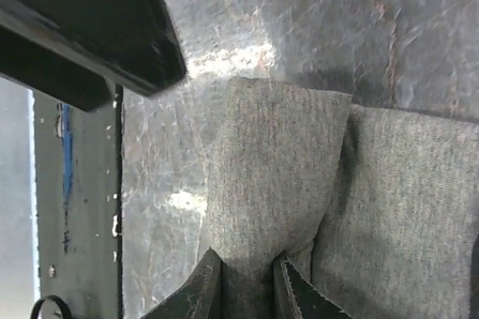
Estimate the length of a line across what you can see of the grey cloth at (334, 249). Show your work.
Physical size ~ 7.8 cm
Endpoints: (204, 223), (468, 276)
Apparent size = sqrt((468 - 204)**2 + (276 - 223)**2) = 269 px
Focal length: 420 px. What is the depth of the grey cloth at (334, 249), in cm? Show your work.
Depth = focal length * physical size / apparent size = 420 * 7.8 / 269 = 12.2 cm
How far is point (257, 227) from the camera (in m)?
0.127
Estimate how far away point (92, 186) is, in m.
0.265
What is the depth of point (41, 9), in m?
0.082
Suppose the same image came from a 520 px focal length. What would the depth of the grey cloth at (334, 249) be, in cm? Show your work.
Depth = focal length * physical size / apparent size = 520 * 7.8 / 269 = 15.1 cm
